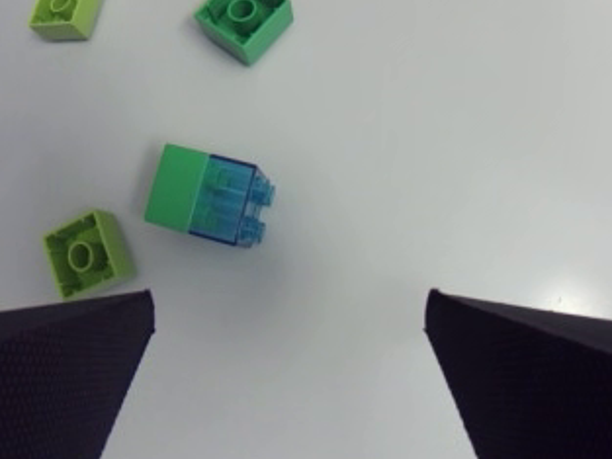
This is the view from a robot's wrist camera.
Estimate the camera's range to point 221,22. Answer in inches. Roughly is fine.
About 8 inches.
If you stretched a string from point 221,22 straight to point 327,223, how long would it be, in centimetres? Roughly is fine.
About 11 centimetres.
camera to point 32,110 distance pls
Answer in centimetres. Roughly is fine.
About 20 centimetres.
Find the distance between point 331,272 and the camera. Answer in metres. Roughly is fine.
About 0.19 metres.
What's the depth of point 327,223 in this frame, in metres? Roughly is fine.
About 0.19 metres.
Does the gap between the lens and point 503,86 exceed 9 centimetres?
Yes.
